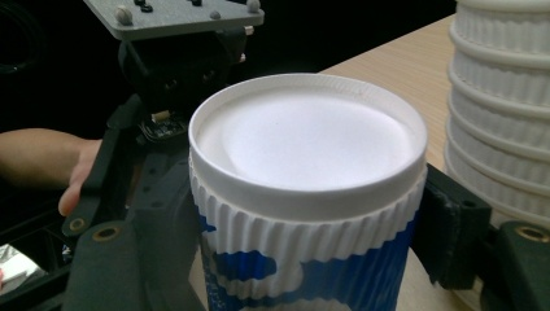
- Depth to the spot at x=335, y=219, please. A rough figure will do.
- 2 in.
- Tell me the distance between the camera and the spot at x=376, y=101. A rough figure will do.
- 3 in.
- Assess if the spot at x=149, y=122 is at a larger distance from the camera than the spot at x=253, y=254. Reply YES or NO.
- YES.
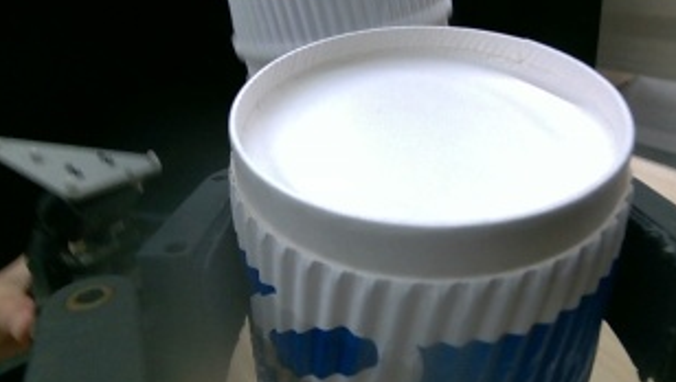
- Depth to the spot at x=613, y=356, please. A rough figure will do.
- 13 in.
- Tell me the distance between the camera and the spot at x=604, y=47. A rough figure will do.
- 66 in.
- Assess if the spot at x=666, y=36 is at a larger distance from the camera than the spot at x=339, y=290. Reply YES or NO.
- YES.
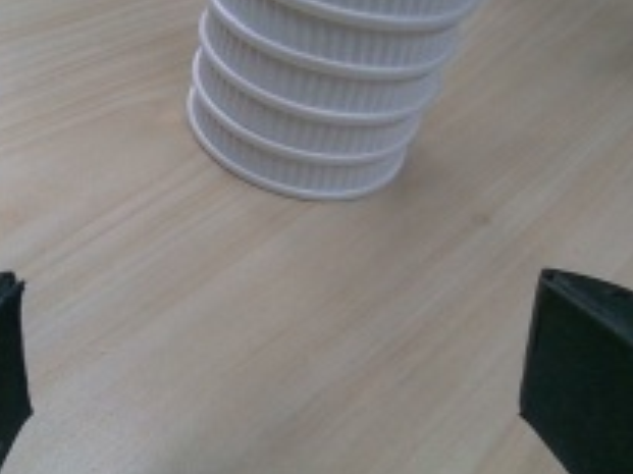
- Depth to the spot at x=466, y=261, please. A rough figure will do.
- 8 in.
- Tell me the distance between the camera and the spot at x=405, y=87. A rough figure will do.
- 8 in.
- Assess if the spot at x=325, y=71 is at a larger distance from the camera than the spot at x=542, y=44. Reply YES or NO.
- NO.
